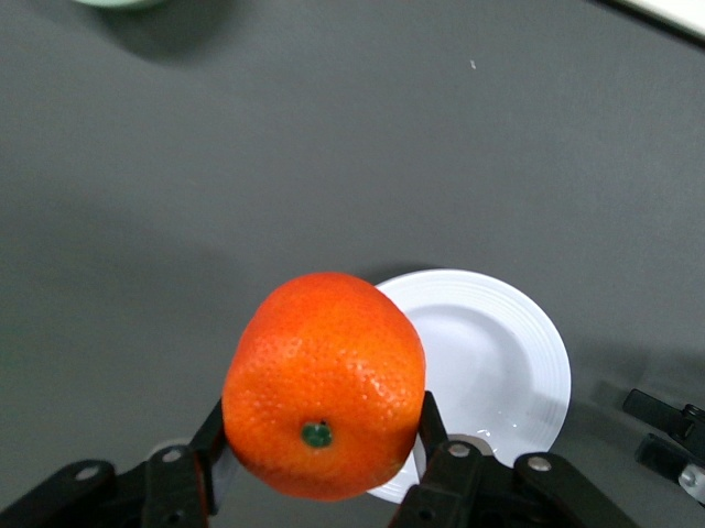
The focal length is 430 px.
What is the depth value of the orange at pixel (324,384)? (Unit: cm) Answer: 11.6 cm
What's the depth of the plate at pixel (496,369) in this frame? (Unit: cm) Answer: 36.7 cm
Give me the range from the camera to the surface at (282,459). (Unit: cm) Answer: 12.1 cm
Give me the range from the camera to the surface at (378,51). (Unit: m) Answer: 0.326 m
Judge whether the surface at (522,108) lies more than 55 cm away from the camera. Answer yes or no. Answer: no
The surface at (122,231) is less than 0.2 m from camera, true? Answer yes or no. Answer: no
